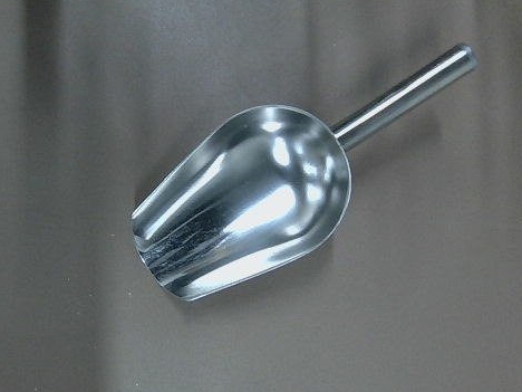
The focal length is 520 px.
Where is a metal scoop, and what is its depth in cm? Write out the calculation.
Pixel: (258, 196)
Edges: (260, 106), (347, 201)
Size in the image = √((347 − 260)² + (201 − 106)²) = 129 px
True size ≈ 8.1 cm
Distance from the camera = focal length × true size ÷ size in the image = 520 × 8.1 ÷ 129 = 32.7 cm
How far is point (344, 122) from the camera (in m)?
0.326
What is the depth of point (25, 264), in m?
0.357
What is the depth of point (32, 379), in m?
0.358
